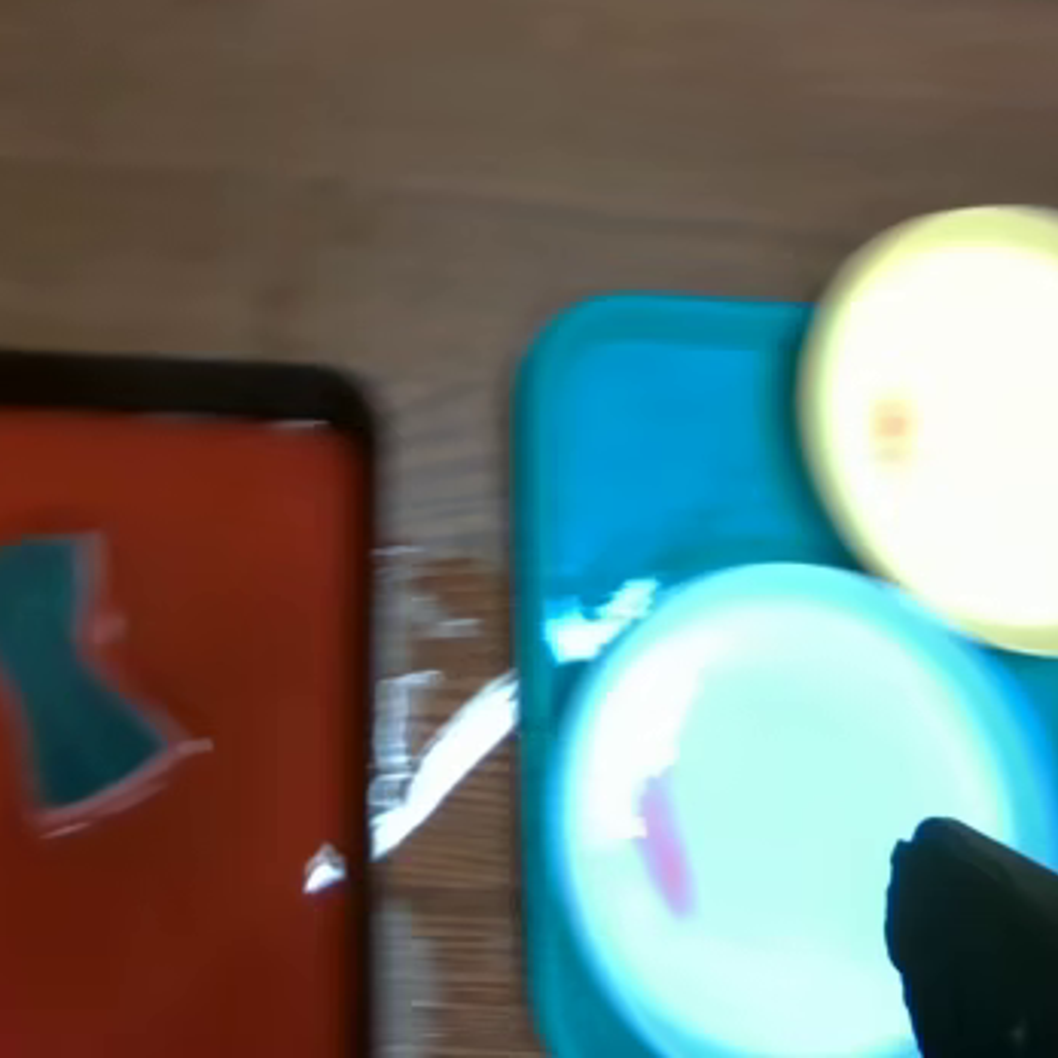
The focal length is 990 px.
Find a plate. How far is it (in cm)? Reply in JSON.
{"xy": [1016, 397], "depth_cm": 42.0}
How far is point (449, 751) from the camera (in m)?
0.356
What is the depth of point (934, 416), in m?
0.411
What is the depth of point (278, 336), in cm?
39.4
